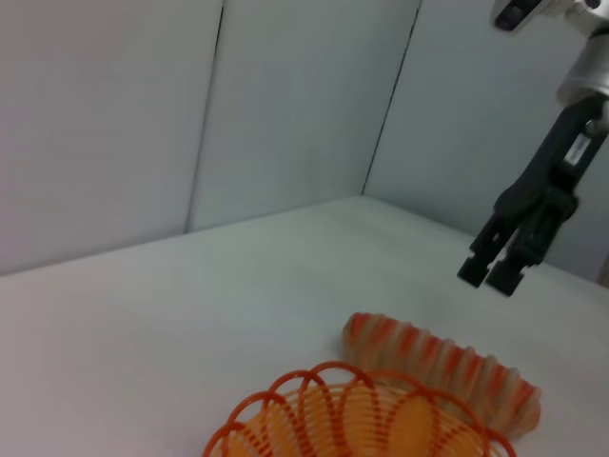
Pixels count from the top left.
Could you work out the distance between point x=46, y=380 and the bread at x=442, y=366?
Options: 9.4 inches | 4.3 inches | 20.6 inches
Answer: 9.4 inches
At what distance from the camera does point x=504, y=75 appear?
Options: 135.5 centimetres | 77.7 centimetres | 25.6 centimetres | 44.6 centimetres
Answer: 77.7 centimetres
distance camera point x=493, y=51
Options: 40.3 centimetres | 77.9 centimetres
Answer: 77.9 centimetres
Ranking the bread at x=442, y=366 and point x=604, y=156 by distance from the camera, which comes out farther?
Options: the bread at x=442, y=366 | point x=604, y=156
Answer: point x=604, y=156
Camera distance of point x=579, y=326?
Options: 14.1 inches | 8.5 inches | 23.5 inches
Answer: 23.5 inches
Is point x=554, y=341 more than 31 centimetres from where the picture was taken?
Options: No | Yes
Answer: Yes
